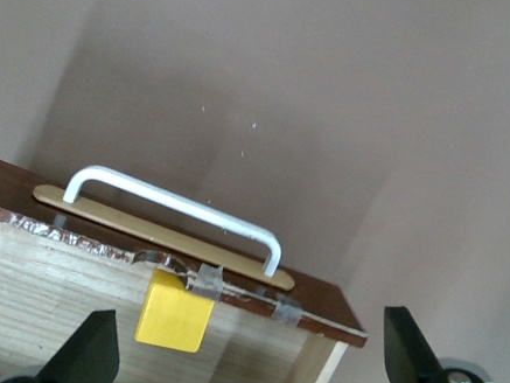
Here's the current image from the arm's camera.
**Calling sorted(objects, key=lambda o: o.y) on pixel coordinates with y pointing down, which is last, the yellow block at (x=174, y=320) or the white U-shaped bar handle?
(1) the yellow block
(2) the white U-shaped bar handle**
(1) the yellow block

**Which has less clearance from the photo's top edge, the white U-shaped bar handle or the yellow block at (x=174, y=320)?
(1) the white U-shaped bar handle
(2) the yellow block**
(1) the white U-shaped bar handle

